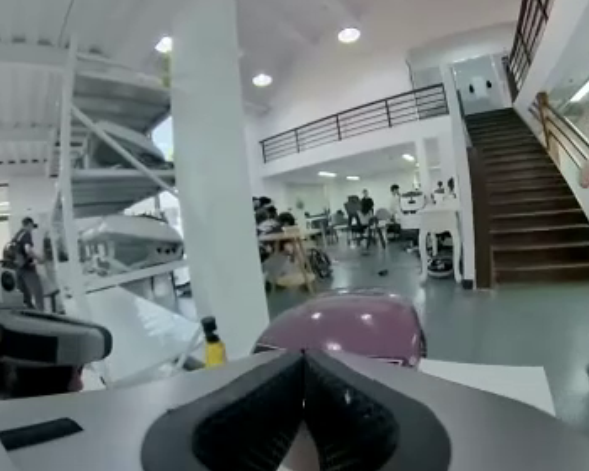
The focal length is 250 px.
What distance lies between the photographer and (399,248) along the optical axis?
179.77 inches

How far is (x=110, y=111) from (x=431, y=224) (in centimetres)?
277.3

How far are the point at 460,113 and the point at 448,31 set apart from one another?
5463mm

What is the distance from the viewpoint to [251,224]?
111.3cm

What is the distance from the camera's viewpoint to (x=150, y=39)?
1442mm

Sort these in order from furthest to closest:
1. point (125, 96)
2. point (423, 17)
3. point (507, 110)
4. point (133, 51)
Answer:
point (423, 17) → point (507, 110) → point (133, 51) → point (125, 96)

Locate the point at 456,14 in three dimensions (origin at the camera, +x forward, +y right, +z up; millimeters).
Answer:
(4343, 4015, 5543)

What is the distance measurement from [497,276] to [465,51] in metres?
6.249

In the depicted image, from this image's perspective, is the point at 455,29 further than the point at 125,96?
Yes

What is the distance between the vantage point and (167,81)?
42.89 inches

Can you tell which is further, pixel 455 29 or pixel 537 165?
pixel 455 29

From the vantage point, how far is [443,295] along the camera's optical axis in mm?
2099

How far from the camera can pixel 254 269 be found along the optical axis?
3.691 ft

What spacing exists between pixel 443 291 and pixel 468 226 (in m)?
0.659

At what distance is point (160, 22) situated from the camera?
1.300m

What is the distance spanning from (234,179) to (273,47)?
7.546 meters

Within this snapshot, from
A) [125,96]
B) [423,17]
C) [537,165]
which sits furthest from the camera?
[423,17]

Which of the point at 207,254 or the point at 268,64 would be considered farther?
the point at 268,64

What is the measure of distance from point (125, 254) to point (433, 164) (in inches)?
255.62

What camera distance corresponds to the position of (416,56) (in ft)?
17.774

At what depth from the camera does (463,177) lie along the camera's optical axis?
1.975 m

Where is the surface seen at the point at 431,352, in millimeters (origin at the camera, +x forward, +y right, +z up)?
(1364, 831, -727)

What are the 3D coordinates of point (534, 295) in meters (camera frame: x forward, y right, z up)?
(1.581, 1.970, -0.518)
